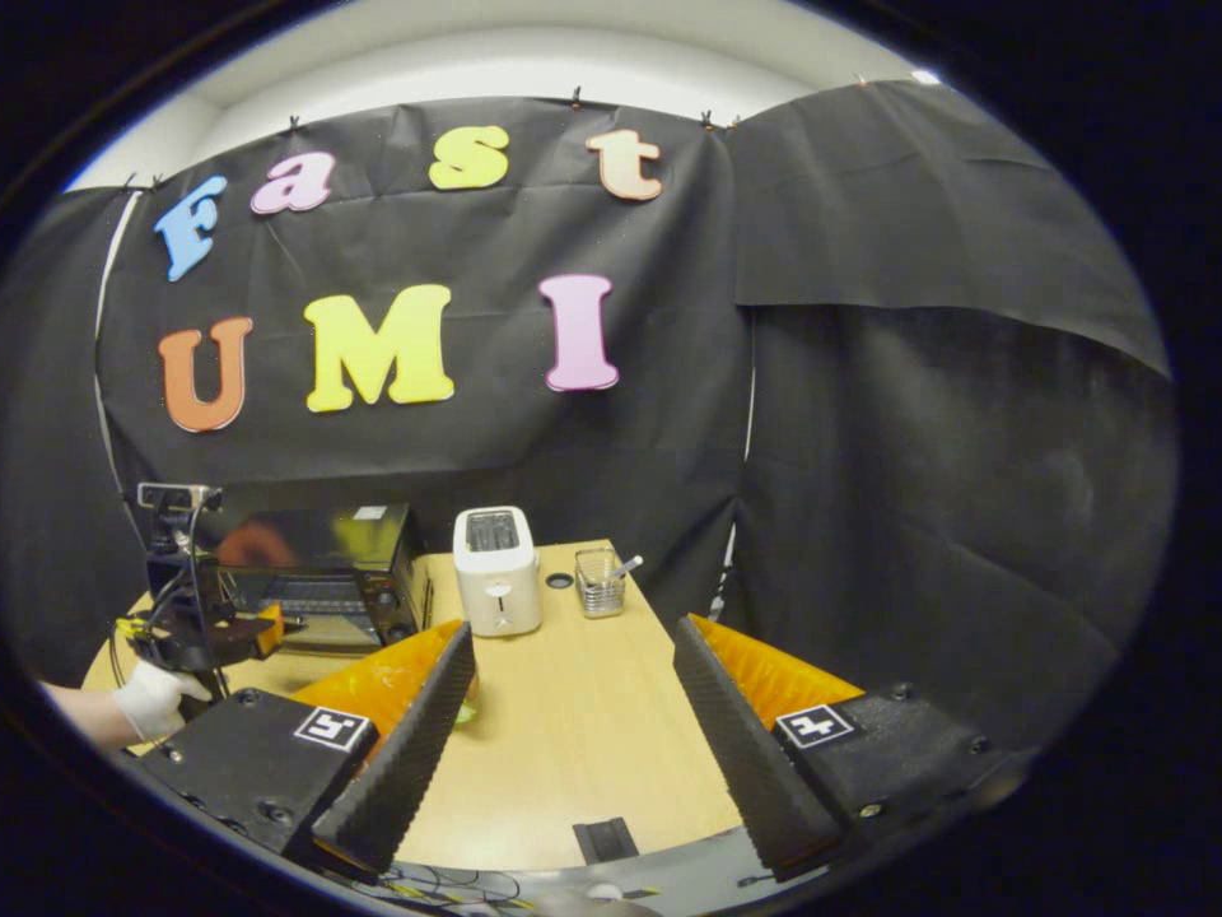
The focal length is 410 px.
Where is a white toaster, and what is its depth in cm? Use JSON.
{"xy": [494, 558], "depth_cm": 57.2}
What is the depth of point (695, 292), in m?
0.859
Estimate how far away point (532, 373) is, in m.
0.879
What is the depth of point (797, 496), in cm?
80.1
